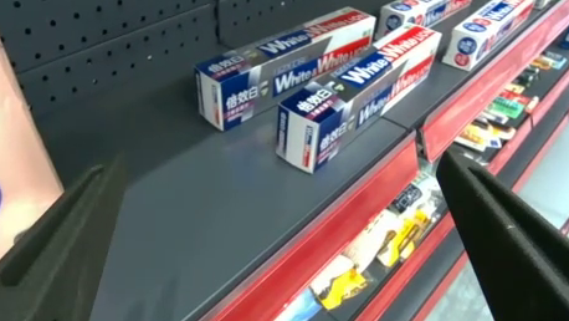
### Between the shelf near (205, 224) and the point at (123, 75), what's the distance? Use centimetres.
26 centimeters

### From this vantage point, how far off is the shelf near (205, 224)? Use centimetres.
32 centimeters

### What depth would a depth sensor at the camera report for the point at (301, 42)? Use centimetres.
44 centimeters

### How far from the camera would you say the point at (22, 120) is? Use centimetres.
24 centimeters

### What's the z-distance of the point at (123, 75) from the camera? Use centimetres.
49 centimeters

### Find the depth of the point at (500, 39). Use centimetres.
56 centimeters

